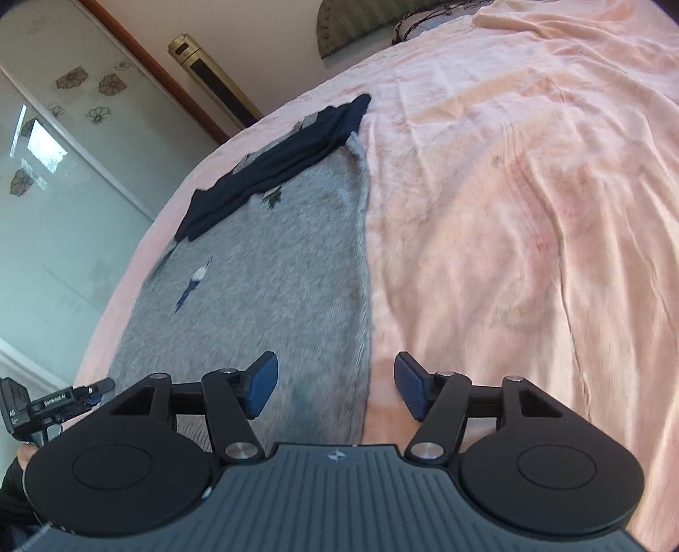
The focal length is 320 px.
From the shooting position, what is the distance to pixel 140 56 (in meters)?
1.10

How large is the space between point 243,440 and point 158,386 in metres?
0.04

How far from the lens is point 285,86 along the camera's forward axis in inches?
52.38

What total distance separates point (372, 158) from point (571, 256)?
217 millimetres

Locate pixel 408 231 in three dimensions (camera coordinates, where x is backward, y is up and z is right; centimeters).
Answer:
(-20.0, 3.5, 4.8)

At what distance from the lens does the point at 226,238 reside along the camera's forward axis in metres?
0.37

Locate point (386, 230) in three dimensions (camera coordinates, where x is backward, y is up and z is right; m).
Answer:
(-0.214, 0.037, 0.036)

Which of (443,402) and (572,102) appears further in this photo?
(572,102)

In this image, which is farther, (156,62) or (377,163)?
(156,62)

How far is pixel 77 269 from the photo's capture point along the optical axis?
769mm

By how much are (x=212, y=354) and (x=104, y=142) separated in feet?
4.17

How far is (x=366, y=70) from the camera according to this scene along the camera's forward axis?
1.796 ft

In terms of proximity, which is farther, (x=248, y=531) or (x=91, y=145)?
(x=91, y=145)

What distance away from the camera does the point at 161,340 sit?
0.32m

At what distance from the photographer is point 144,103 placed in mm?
1158

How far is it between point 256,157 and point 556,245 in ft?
1.71

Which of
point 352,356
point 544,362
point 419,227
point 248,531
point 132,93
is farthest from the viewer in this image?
point 132,93

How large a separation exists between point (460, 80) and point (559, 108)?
0.508 ft

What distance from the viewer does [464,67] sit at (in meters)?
0.31

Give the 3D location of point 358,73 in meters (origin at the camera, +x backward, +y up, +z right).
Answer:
(-0.561, 0.448, 0.050)

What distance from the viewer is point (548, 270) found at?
0.423 ft

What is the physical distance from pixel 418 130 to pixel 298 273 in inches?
7.07

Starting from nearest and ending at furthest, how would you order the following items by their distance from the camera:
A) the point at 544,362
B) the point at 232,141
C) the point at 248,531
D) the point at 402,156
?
the point at 248,531 < the point at 544,362 < the point at 402,156 < the point at 232,141
